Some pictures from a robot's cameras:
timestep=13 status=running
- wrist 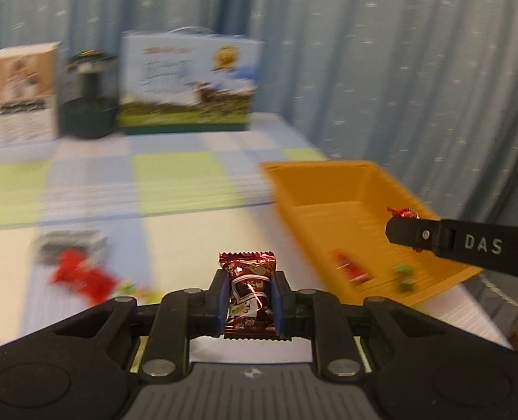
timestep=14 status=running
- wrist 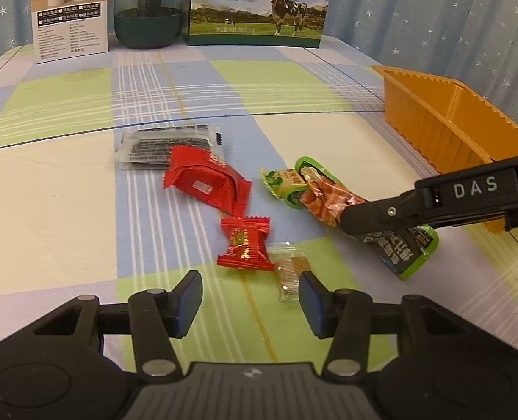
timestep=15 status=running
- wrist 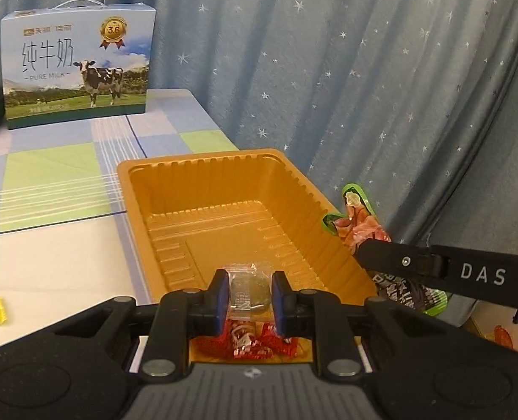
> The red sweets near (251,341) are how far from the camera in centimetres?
24.7
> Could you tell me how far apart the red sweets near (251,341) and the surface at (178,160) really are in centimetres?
21.3
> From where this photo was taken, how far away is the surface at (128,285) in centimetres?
28.3
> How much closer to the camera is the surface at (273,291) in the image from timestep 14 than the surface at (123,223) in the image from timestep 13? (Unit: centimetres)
19.0
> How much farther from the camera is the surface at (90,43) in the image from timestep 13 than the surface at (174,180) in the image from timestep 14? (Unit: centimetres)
48.1
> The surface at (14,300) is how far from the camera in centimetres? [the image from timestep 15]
22.5
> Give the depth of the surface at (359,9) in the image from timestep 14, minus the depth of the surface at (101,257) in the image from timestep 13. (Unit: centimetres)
36.2
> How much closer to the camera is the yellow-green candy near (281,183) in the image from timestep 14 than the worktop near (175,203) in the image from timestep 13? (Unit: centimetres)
19.7
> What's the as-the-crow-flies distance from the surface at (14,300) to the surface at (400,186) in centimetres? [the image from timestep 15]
108.6
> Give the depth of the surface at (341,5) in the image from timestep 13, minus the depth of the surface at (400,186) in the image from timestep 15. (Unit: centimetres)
-31.8
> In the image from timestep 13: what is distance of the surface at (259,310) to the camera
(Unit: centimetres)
13.9
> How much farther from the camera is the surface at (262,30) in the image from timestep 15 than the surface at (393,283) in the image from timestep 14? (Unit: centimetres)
48.0
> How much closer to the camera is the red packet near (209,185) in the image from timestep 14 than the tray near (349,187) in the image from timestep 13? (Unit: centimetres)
28.3
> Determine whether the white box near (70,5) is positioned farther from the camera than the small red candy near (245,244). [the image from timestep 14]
Yes.
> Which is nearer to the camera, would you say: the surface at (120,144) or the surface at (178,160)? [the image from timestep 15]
surface at (178,160)
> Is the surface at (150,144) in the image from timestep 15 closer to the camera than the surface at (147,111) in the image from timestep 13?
Yes.
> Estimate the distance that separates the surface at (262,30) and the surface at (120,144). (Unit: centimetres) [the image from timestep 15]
46.2
